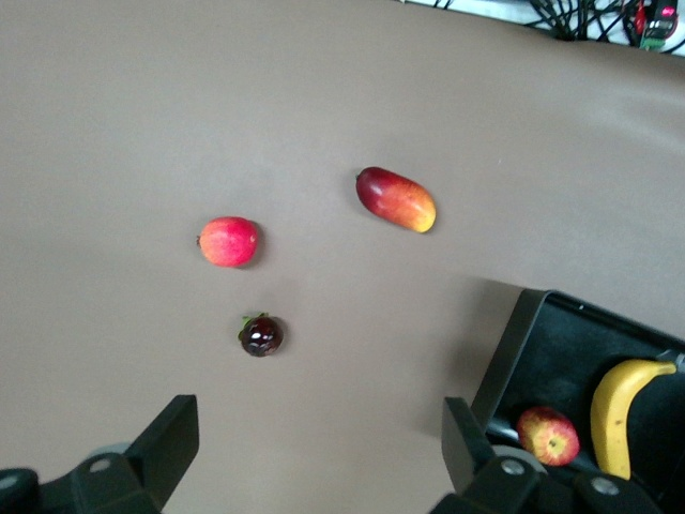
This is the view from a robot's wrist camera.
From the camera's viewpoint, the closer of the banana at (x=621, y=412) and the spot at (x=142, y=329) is the banana at (x=621, y=412).
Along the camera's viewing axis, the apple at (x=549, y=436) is 55 cm out.
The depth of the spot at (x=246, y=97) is 62 cm.
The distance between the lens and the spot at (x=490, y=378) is 58 cm.
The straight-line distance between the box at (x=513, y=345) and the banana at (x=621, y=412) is 18 cm.
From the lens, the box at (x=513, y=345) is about 54 cm away.
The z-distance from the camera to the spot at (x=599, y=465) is 58 cm.
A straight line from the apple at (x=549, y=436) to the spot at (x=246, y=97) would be 64 cm long.
